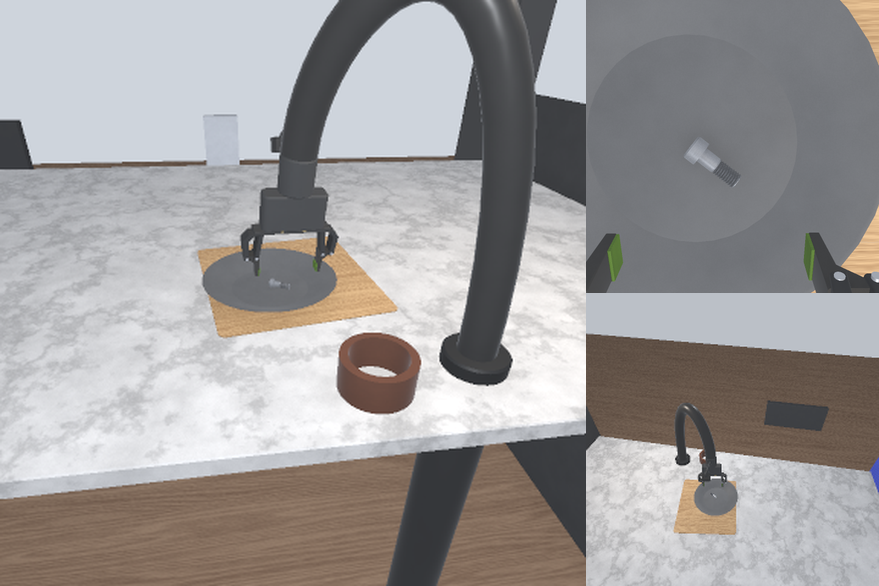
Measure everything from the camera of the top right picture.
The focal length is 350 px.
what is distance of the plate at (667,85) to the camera 211 millimetres
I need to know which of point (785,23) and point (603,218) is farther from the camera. Point (603,218)
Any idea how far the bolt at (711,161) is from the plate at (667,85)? 53 millimetres
